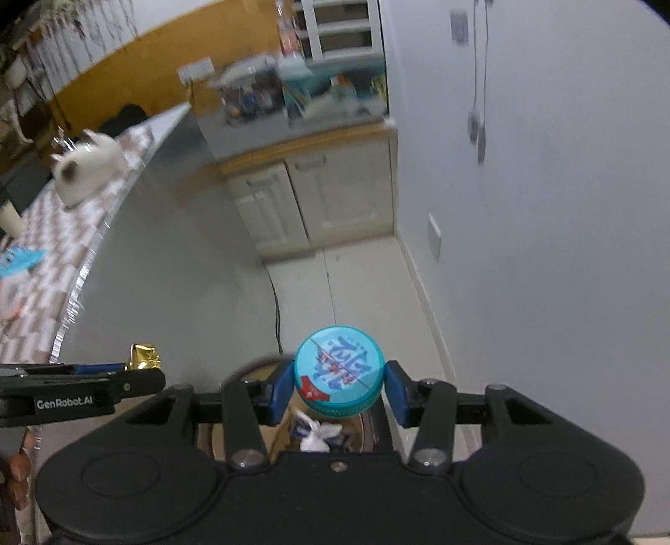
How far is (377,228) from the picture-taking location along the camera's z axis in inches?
48.89

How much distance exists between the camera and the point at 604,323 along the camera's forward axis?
23.9cm

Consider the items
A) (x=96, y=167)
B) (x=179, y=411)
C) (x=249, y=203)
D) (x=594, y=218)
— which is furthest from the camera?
(x=249, y=203)

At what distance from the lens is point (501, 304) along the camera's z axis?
0.49 metres

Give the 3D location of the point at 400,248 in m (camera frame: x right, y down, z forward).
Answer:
(0.235, -0.171, 1.239)

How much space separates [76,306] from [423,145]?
764mm

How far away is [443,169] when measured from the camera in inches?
24.28

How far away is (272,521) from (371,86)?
1.02m

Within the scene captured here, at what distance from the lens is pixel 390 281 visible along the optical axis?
1.15m

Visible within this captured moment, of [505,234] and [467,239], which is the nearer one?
[505,234]

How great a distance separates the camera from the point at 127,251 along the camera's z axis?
15.29 inches

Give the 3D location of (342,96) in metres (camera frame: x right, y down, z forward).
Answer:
(0.000, -0.595, 0.821)

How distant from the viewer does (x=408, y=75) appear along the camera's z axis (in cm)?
62.3

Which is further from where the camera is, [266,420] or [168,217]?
[168,217]

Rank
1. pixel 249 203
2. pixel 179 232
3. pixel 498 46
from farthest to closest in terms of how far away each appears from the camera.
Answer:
1. pixel 249 203
2. pixel 179 232
3. pixel 498 46

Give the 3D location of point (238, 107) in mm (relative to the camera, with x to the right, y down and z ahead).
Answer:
(-379, -666, 944)

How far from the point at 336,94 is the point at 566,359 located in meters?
0.90

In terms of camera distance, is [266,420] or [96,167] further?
[96,167]

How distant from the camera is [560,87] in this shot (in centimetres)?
20.6

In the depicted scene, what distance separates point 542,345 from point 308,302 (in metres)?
0.88

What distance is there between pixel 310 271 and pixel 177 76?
44.32 inches

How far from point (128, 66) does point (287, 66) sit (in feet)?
3.06

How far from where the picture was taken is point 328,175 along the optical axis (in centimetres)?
100.1
